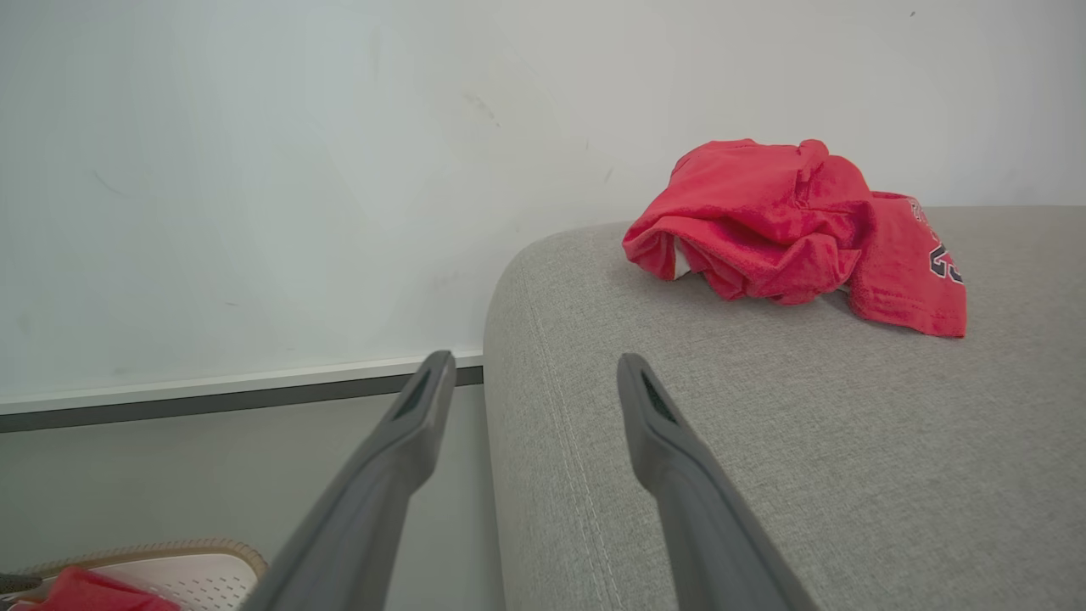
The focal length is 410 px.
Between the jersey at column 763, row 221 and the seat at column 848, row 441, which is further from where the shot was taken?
The jersey
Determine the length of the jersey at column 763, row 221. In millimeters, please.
189 millimeters
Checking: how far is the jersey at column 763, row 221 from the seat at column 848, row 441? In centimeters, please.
13.5 centimeters
